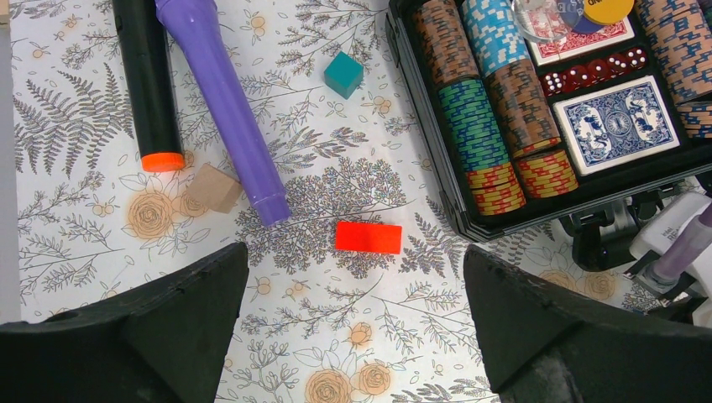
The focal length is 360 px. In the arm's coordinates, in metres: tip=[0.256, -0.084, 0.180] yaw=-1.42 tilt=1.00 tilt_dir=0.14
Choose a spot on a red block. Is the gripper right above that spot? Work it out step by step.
Red block: at (362, 237)
Spot straight below the gripper: (352, 250)
Error right in the image ≈ 0.008 m
Error up in the image ≈ 0.011 m
Image right, in the arm's axes = (cos(yaw), sin(yaw)) = (cos(-1.42), sin(-1.42)) = (0.150, -0.989)
Image up, in the arm's axes = (-sin(yaw), cos(yaw)) = (0.989, 0.150)
Move = error right * image right + error up * image up = 0.008 * (0.150, -0.989) + 0.011 * (0.989, 0.150) = (0.012, -0.006) m
Target = tip + move = (0.256, -0.084) + (0.012, -0.006) = (0.268, -0.090) m
Distance to move = sqrt(0.012^2 + (-0.006)^2) = 0.013 m
Lined up (within 0.02 m)? 0.013 < 0.02, so yes
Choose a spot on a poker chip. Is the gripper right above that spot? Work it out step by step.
Poker chip: at (451, 63)
Spot straight below the gripper: (352, 250)
Error right in the image ≈ 0.079 m
Error up in the image ≈ 0.151 m
Image right, in the arm's axes = (cos(yaw), sin(yaw)) = (cos(-1.42), sin(-1.42)) = (0.150, -0.989)
Image up, in the arm's axes = (-sin(yaw), cos(yaw)) = (0.989, 0.150)
Move = error right * image right + error up * image up = 0.079 * (0.150, -0.989) + 0.151 * (0.989, 0.150) = (0.161, -0.055) m
Target = tip + move = (0.256, -0.084) + (0.161, -0.055) = (0.417, -0.139) m
Distance to move = sqrt(0.161^2 + (-0.055)^2) = 0.170 m
Lined up (within 0.02 m)? 0.170 >= 0.02, so no
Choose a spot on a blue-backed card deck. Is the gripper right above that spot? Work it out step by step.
Blue-backed card deck: at (616, 125)
Spot straight below the gripper: (352, 250)
Error right in the image ≈ 0.223 m
Error up in the image ≈ 0.106 m
Image right, in the arm's axes = (cos(yaw), sin(yaw)) = (cos(-1.42), sin(-1.42)) = (0.150, -0.989)
Image up, in the arm's axes = (-sin(yaw), cos(yaw)) = (0.989, 0.150)
Move = error right * image right + error up * image up = 0.223 * (0.150, -0.989) + 0.106 * (0.989, 0.150) = (0.138, -0.205) m
Target = tip + move = (0.256, -0.084) + (0.138, -0.205) = (0.394, -0.289) m
Distance to move = sqrt(0.138^2 + (-0.205)^2) = 0.247 m
Lined up (within 0.02 m)? 0.247 >= 0.02, so no
